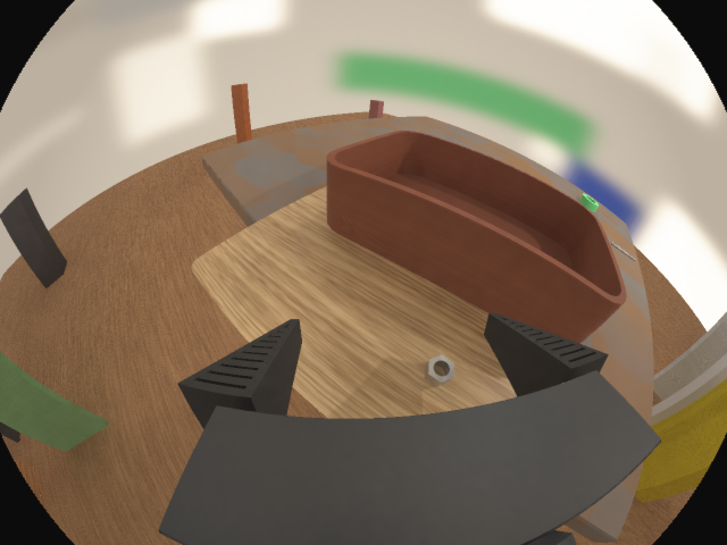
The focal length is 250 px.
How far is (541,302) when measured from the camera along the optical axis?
0.139 meters

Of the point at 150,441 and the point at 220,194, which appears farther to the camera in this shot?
the point at 220,194

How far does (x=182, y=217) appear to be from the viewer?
1.691 meters

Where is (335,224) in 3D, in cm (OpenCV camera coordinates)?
(-2.5, -4.4, 21.9)

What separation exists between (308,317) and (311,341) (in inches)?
0.72

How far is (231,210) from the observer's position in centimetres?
177.1

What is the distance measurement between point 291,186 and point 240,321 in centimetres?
19.4

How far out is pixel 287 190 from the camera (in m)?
0.280

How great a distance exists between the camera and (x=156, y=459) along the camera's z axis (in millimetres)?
560

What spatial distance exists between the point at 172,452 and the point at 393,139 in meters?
1.284

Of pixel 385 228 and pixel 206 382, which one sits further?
pixel 385 228

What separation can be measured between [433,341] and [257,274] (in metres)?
0.141

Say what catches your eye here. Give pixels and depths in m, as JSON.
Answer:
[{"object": "bin", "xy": [471, 242], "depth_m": 0.150}, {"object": "nut", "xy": [444, 366], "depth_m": 0.139}]

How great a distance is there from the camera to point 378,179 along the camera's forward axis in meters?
0.166

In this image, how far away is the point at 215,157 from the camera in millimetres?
370

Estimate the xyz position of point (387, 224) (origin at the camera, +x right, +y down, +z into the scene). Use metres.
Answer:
(0.018, -0.036, 0.183)

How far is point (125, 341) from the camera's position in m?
0.895

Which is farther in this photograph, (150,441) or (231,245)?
(150,441)
